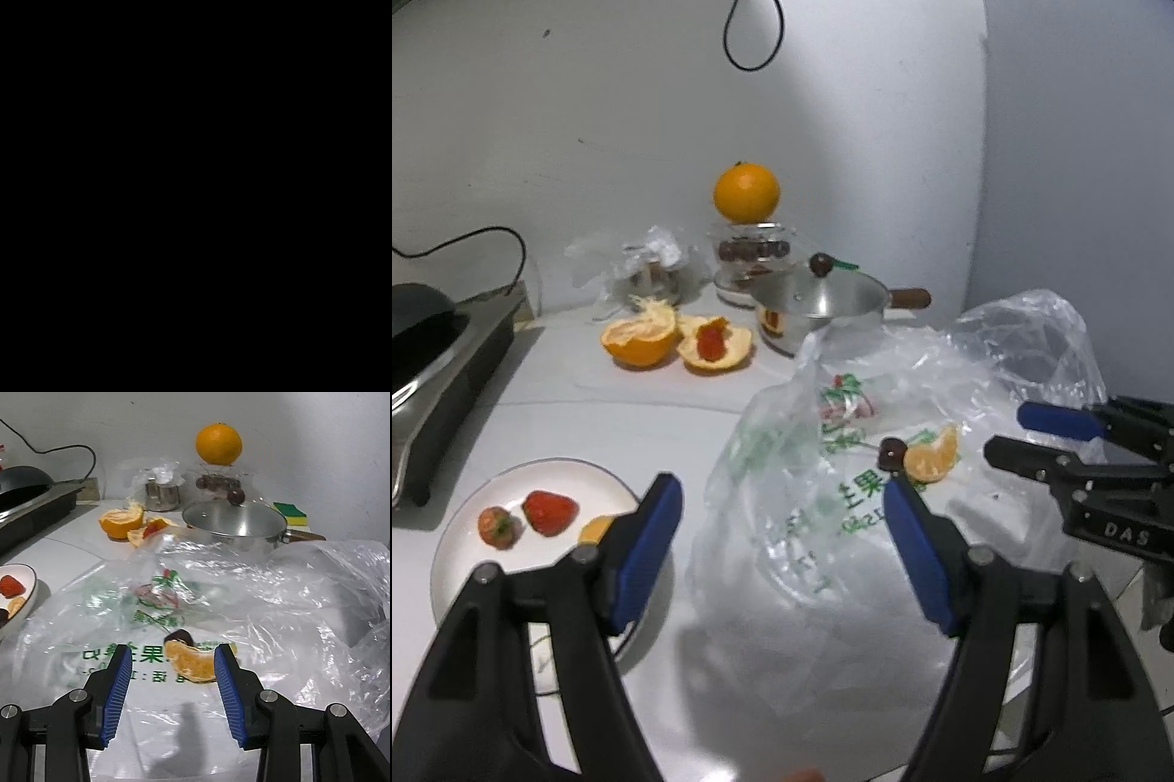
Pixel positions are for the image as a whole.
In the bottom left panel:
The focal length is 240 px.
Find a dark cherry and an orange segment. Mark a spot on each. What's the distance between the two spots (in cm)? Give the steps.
Dark cherry: pixel (180, 635), depth ≈ 22.9 cm
Orange segment: pixel (192, 664), depth ≈ 19.7 cm
Difference across the image ≈ 2.1 cm
Depth difference = 22.9 - 19.7 = 3.2 cm
Distance = sqrt(difference across the image^2 + depth difference^2) = sqrt(2.1^2 + 3.2^2) = 3.8 cm
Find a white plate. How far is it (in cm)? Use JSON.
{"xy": [31, 582], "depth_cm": 30.5}
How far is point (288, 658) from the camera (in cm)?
19.3
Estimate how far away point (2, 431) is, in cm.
65.1
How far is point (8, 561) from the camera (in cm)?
42.3
